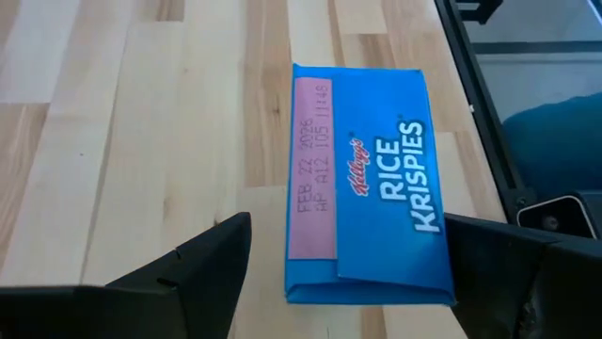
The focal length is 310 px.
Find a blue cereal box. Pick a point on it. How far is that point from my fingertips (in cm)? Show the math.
Where the fingertips would meet: at (332, 225), depth: about 11.0 cm
Blue cereal box: at (367, 254), depth: about 7.9 cm
Ahead = object depth - fingertip depth = 7.9 - 11.0 = -3.1 cm
Right of the fingertips: about 0.6 cm
Down from the fingertips: about 0.2 cm
Straight-line distance = sqrt(ahead^2 + right^2 + down^2) = sqrt((-3.1)^2 + 0.6^2 + 0.2^2) = 3.2 cm
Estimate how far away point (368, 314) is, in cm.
18.7
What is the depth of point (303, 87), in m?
0.100
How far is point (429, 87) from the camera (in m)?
0.264
